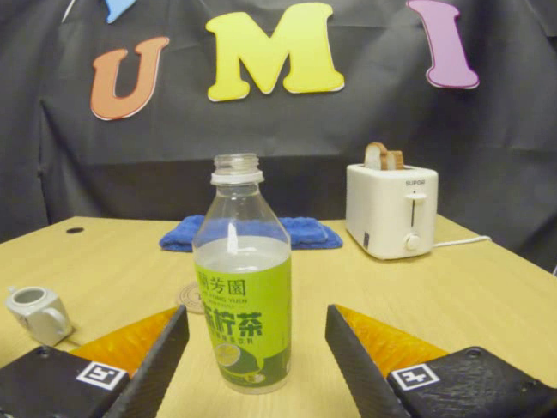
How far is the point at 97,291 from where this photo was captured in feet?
1.097

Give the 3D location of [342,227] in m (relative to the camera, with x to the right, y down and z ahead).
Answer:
(0.153, 0.050, 0.644)

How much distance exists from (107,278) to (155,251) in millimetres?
144

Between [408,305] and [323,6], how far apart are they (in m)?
0.798

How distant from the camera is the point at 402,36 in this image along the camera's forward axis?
1.682 ft

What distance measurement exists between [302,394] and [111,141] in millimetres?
936

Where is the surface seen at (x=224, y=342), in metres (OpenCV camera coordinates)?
(-0.035, 0.104, 0.166)

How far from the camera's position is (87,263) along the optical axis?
1.407ft

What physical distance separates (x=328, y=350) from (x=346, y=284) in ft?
0.496

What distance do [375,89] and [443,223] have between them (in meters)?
0.397

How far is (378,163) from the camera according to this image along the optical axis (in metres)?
0.496

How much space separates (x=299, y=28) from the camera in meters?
0.584

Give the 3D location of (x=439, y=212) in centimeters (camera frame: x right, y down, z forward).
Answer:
(41.0, 1.7, 61.9)

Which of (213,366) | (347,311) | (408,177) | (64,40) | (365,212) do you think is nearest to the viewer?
(347,311)

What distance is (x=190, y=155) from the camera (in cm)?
72.3

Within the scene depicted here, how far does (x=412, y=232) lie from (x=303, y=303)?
22.1cm

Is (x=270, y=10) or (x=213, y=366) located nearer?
(x=213, y=366)

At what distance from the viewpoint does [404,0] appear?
0.481 metres

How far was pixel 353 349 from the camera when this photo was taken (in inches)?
4.03

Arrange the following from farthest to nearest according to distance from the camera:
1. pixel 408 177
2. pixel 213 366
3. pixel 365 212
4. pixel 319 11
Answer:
1. pixel 319 11
2. pixel 365 212
3. pixel 408 177
4. pixel 213 366

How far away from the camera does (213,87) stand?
678 millimetres

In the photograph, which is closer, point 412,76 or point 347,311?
point 347,311

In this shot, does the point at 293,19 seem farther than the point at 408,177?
Yes
